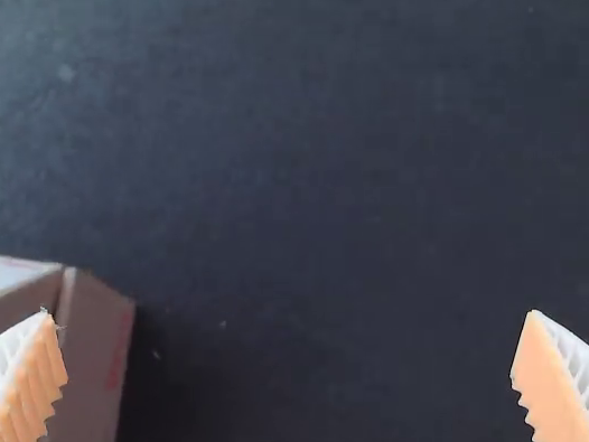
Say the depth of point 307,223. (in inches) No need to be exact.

about 14 in

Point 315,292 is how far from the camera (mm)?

about 343 mm

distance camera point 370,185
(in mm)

about 360 mm

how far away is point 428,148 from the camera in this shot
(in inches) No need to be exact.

about 14 in

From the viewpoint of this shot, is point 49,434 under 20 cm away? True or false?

false

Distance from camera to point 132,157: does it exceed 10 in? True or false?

true

